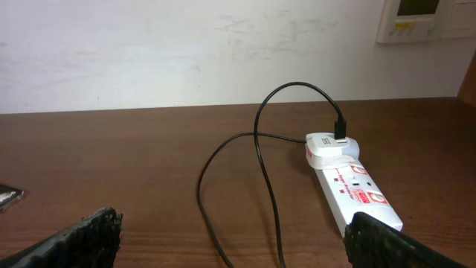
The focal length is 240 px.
If you flipped this picture across its horizontal axis, on which side of the phone at (10,193) would the white adapter at (354,196) be: left or right? -> right
Viewed from the camera, which direction does the phone at (10,193) move if it trades places with the white adapter at (354,196): right or left? -> right
